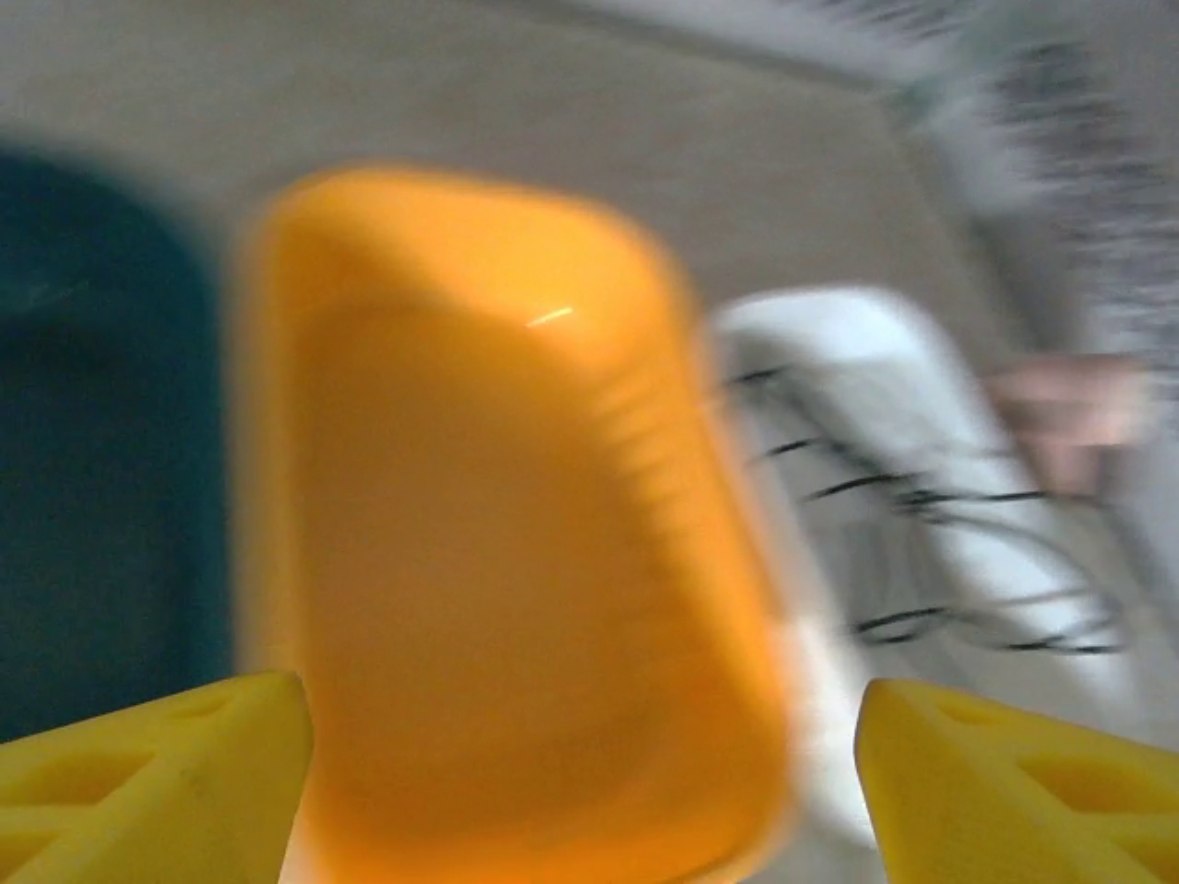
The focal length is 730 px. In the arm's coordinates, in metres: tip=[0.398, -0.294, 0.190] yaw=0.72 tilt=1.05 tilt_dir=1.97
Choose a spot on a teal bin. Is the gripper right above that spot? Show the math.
Teal bin: at (113, 465)
Spot straight below the gripper: (322, 788)
Offset right in the picture ≈ -0.082 m
Offset up in the picture ≈ 0.091 m
Picture right, in the arm's axes = (cos(yaw), sin(yaw)) = (cos(0.72), sin(0.72)) = (0.752, 0.659)
Picture up, in the arm's axes = (-sin(yaw), cos(yaw)) = (-0.659, 0.752)
Move = offset right * picture right + offset up * picture up = -0.082 * (0.752, 0.659) + 0.091 * (-0.659, 0.752) = (-0.122, 0.014) m
New position = tip + move = (0.398, -0.294) + (-0.122, 0.014) = (0.276, -0.280) m
Distance to move = sqrt((-0.122)^2 + 0.014^2) = 0.123 m
Lined up (within 0.02 m)? 0.123 >= 0.02, so no
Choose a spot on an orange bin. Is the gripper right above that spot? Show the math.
Orange bin: at (505, 571)
Spot straight below the gripper: (322, 788)
Offset right in the picture ≈ 0.055 m
Offset up in the picture ≈ 0.079 m
Picture right, in the arm's axes = (cos(yaw), sin(yaw)) = (cos(0.72), sin(0.72)) = (0.752, 0.659)
Picture up, in the arm's axes = (-sin(yaw), cos(yaw)) = (-0.659, 0.752)
Move = offset right * picture right + offset up * picture up = 0.055 * (0.752, 0.659) + 0.079 * (-0.659, 0.752) = (-0.011, 0.096) m
New position = tip + move = (0.398, -0.294) + (-0.011, 0.096) = (0.387, -0.198) m
Distance to move = sqrt((-0.011)^2 + 0.096^2) = 0.097 m
Lined up (within 0.02 m)? 0.097 >= 0.02, so no
